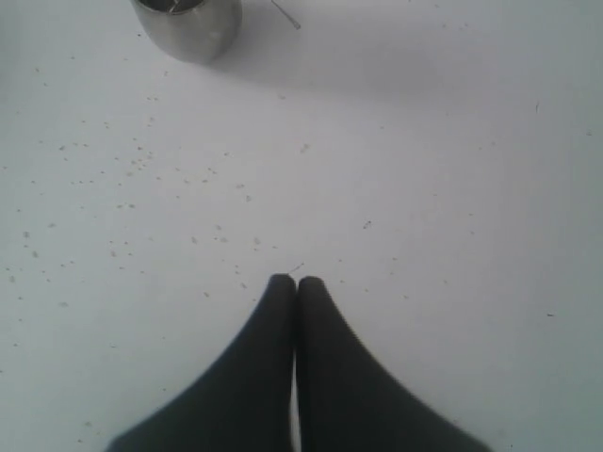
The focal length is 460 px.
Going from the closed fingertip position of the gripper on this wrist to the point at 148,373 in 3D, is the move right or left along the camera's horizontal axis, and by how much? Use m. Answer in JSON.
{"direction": "left", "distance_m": 0.109}

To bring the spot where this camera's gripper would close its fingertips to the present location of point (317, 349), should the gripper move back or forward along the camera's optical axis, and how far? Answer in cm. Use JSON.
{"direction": "back", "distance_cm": 3.7}

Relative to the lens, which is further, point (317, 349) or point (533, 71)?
point (533, 71)

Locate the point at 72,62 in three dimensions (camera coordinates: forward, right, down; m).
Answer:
(0.399, -0.194, -0.122)

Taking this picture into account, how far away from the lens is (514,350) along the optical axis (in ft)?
1.092

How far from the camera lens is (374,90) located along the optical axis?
0.383 m

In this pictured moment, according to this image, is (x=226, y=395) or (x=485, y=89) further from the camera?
(x=485, y=89)

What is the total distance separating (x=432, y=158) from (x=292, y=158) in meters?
0.111

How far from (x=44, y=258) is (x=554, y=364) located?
1.255 ft

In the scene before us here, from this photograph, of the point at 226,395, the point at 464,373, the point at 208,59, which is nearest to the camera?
the point at 226,395

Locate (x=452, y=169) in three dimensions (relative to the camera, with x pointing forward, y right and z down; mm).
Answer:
(366, 120, -29)

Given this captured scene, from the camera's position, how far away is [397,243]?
1.161ft

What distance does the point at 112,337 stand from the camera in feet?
1.133

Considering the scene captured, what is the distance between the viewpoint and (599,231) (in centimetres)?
35.0

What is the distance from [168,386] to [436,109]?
29.5 cm

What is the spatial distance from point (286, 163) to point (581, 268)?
0.233 meters

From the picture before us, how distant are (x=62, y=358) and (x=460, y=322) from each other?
291 mm

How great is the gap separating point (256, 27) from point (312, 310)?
35.2 centimetres

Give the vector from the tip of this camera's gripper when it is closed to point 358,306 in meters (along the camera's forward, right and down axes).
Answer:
(0.224, 0.044, 0.043)

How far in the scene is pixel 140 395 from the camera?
335 mm

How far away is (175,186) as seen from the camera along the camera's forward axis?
14.57 inches

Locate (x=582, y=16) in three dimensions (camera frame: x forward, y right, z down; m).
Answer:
(0.391, 0.236, -0.158)

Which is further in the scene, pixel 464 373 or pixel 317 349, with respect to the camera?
pixel 464 373

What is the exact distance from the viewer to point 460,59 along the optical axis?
387 millimetres

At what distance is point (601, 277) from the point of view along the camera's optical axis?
34.2cm

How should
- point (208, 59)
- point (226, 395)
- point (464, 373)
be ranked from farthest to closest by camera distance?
1. point (208, 59)
2. point (464, 373)
3. point (226, 395)

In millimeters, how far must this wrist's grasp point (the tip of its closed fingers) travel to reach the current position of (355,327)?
232
